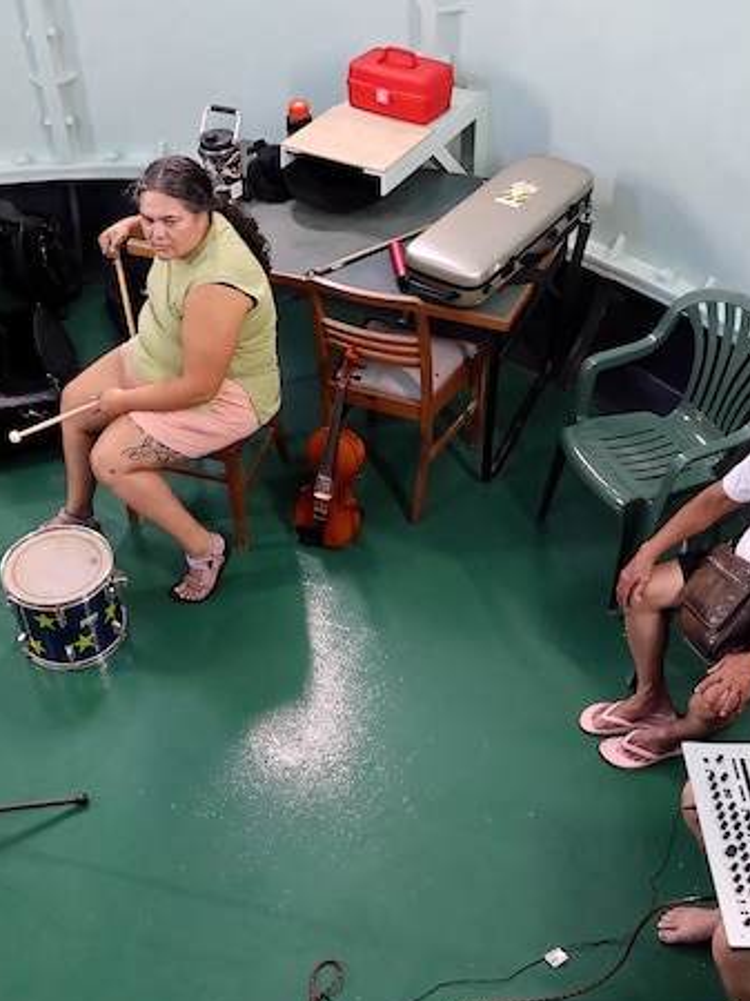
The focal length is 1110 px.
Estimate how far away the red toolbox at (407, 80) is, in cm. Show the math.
Edge pixels: (347, 70), (452, 97)
Real size ~ 37.6 cm
Size in the image = sqrt((452 - 347)**2 + (97 - 70)**2) = 108 px
Depth = focal length * real size / size in the image = 1110 * 37.6 / 108 = 386.4 cm
